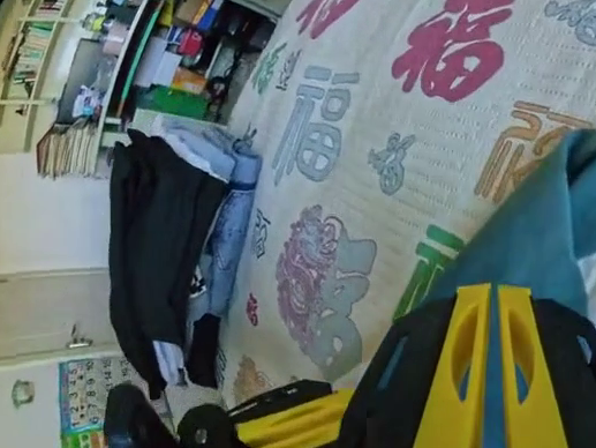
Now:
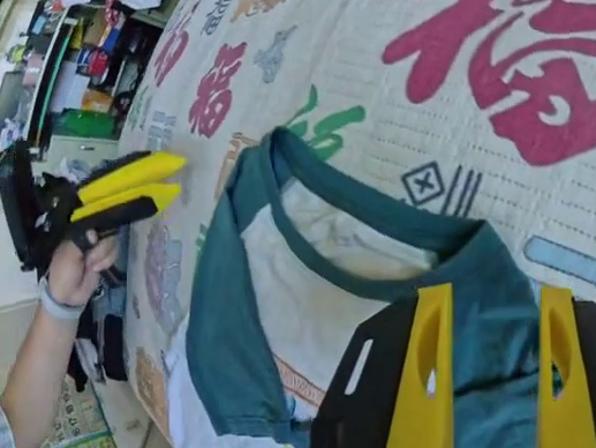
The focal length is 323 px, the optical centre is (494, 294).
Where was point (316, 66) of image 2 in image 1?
out of view
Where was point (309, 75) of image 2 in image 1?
out of view
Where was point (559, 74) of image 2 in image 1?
out of view
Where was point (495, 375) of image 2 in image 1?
out of view
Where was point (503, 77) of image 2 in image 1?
out of view
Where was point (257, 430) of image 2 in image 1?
out of view
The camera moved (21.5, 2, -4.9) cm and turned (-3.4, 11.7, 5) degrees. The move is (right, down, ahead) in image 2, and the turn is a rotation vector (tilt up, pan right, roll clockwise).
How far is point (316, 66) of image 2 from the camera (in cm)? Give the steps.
Match in image 1: out of view, so can't triangulate
Depth by eye ≈ 19.2 cm
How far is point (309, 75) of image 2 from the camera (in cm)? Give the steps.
Match in image 1: out of view, so can't triangulate
Depth by eye ≈ 19.4 cm
